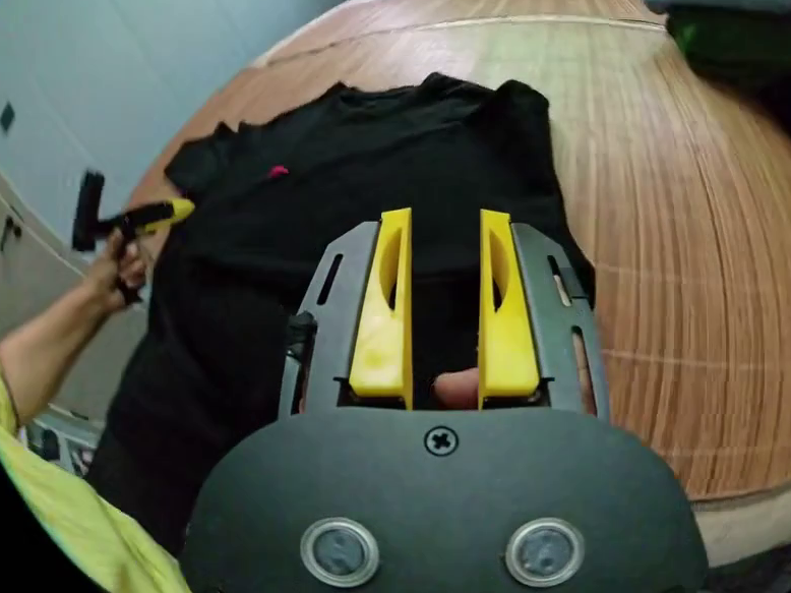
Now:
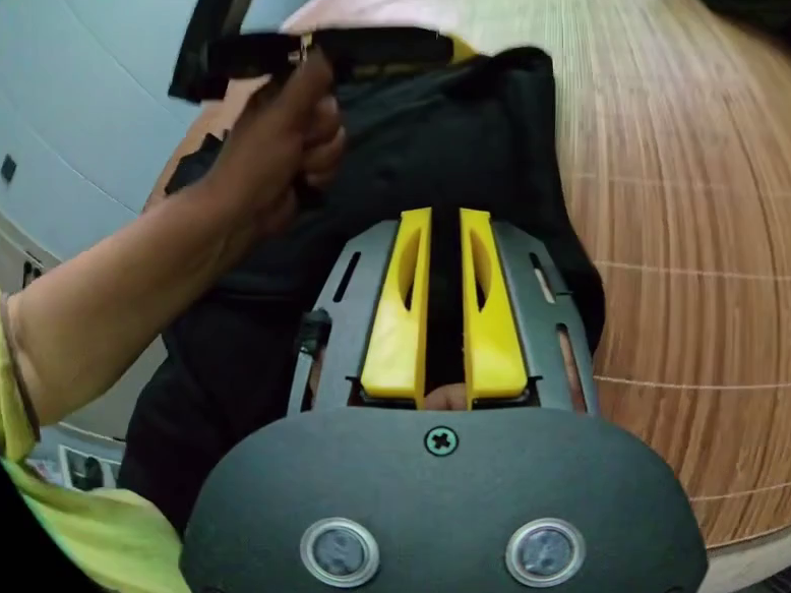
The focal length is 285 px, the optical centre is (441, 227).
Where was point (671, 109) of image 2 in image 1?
[649, 154]
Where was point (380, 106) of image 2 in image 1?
[406, 124]
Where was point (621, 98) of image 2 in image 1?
[610, 142]
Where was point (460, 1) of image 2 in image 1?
[476, 39]
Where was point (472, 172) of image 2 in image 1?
[489, 188]
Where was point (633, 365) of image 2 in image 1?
[613, 339]
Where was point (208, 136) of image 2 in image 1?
[221, 125]
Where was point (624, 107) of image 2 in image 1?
[612, 149]
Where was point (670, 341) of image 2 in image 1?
[640, 324]
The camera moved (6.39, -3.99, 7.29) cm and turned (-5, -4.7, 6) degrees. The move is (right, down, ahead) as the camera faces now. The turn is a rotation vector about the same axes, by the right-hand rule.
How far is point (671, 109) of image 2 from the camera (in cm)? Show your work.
Match in image 1: (649, 154)
Lens distortion: too large to triangulate
Depth ~ 31.2 cm
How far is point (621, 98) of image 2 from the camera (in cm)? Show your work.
Match in image 1: (610, 142)
Lens distortion: too large to triangulate
Depth ~ 35.3 cm
